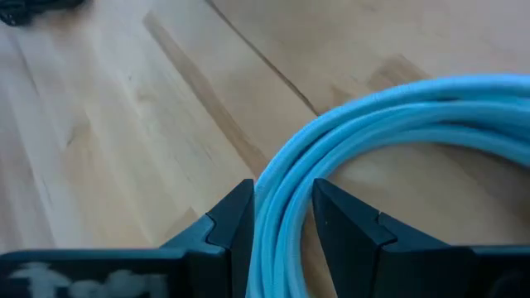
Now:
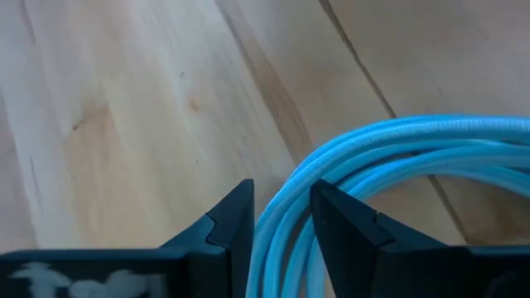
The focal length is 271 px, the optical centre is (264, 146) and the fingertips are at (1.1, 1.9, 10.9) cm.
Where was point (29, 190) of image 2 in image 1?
[44, 200]
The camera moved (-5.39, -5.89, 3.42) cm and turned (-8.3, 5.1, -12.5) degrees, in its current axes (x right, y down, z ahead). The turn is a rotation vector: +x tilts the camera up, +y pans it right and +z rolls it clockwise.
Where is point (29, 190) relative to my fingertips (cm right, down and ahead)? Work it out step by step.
Same point in image 1: (44, 200)
Lens distortion: small
With the camera's turn undone = (44, 200) rotated by (8.3, -5.1, 12.5) degrees = (0, 108)
Shift in y = 108 − 190 = -82 px
Pixels from centre = 108 − 146 = -38 px
Depth = (focal length × move down − pixels from centre × move ahead) / shift = (271 × (-5.89) − (-38) × 3.42) / (-82) = (-1596.19 − (-129.96)) / (-82) = -1466.23 / (-82) = 17.9 cm
Right of the camera ≈ -15.8 cm
Down from the camera ≈ 3.0 cm
Offset = (right, down, depth) − fingertips = (-15.8, 3.0, 17.9) − (1.1, 1.9, 10.9) = (-16.9, 1.1, 7.0) cm
Between the fingers? no
